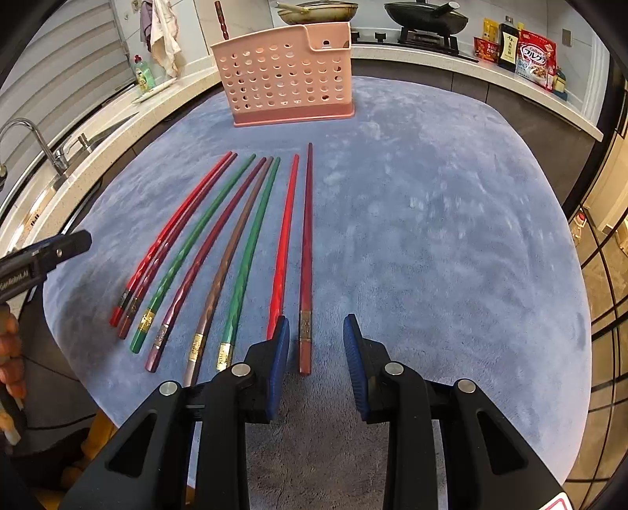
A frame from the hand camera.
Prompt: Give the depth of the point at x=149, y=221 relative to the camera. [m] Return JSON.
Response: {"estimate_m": 0.226}

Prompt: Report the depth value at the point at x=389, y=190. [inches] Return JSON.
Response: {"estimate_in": 8.1}

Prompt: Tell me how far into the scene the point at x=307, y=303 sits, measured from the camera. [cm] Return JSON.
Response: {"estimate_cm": 15.6}

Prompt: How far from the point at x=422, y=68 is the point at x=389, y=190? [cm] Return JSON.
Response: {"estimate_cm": 62.3}

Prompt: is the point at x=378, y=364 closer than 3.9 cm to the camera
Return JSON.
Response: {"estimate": false}

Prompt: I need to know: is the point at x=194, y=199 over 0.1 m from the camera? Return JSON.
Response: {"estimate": true}

